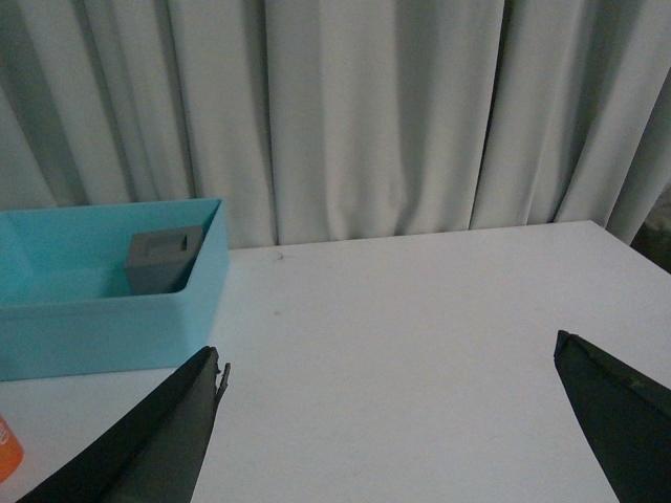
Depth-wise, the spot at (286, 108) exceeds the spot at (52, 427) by 6.0 inches.
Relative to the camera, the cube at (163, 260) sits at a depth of 19.5 inches.
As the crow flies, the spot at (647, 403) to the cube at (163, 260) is 19.5 inches.
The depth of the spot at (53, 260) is 24.5 inches.
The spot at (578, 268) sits 23.9 inches from the camera.
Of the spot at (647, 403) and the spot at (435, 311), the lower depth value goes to the spot at (647, 403).
